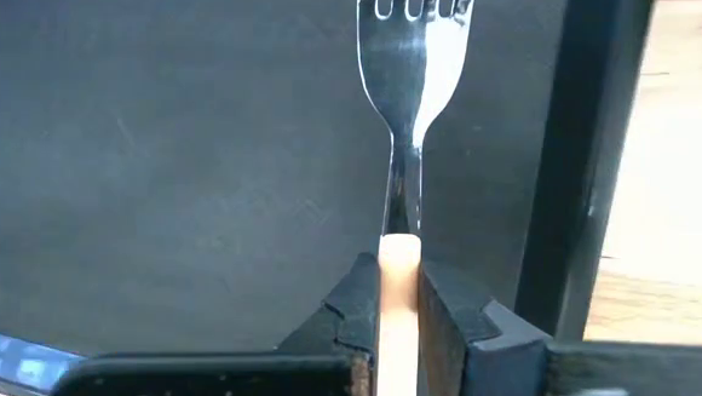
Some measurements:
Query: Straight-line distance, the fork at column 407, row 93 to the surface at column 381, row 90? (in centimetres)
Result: 0.6 centimetres
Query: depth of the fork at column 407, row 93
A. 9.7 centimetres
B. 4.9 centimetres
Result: A. 9.7 centimetres
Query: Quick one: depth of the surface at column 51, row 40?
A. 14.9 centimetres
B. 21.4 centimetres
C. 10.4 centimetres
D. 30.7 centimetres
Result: B. 21.4 centimetres
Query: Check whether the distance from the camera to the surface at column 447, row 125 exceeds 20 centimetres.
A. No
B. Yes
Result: A. No
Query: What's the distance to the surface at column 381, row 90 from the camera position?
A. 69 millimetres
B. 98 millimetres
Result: B. 98 millimetres
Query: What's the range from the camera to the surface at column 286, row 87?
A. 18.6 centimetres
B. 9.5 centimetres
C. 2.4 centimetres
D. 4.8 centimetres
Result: A. 18.6 centimetres
